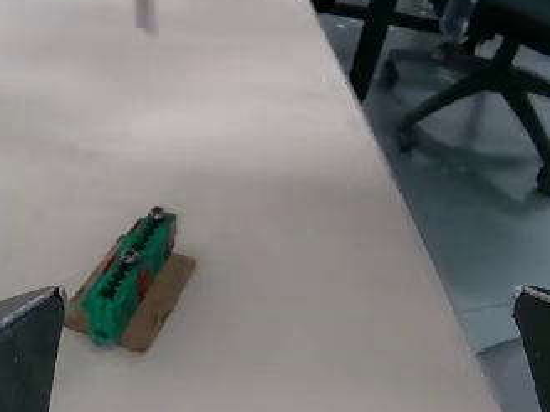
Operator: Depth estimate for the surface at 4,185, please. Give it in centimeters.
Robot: 22.8 centimeters.
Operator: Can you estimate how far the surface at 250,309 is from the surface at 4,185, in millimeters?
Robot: 99 millimeters.
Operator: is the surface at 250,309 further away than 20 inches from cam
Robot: No.
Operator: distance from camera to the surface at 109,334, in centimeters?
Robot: 17.5 centimeters.
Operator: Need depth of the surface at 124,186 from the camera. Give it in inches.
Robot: 9.3 inches.
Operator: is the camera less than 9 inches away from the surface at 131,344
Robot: Yes.
